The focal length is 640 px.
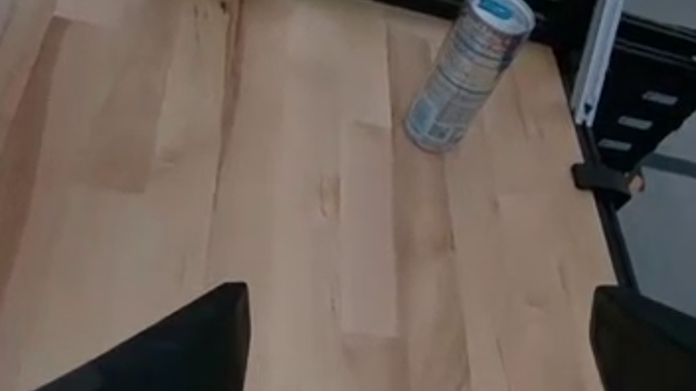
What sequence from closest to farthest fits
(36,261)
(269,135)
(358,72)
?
(36,261), (269,135), (358,72)

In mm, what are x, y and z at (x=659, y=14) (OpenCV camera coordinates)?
(1308, -760, 2632)

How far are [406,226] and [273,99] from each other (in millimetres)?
149

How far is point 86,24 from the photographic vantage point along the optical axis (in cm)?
51.1

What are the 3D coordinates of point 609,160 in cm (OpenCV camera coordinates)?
(34.7, -4.6, 83.2)

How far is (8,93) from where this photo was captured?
455 mm

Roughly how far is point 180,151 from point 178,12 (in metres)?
0.147

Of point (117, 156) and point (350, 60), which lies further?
point (350, 60)

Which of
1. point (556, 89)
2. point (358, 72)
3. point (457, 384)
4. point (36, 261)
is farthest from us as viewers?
point (556, 89)

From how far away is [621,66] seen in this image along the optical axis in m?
0.706

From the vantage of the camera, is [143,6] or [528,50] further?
[528,50]

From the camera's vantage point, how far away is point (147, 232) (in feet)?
1.398

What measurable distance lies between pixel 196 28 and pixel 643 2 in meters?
2.598

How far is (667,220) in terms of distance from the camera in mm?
1909

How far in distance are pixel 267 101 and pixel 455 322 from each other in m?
0.229

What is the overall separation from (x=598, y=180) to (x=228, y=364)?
1.789ft

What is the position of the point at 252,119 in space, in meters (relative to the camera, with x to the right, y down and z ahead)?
(-0.075, -0.059, 0.508)

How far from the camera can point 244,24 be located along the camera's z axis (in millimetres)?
565

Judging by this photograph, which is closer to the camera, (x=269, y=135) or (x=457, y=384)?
(x=457, y=384)

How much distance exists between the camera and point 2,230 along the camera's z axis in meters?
0.398

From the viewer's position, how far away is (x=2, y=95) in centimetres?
45.2

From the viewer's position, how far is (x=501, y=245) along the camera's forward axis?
510 millimetres

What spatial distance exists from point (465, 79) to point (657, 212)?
1681 millimetres
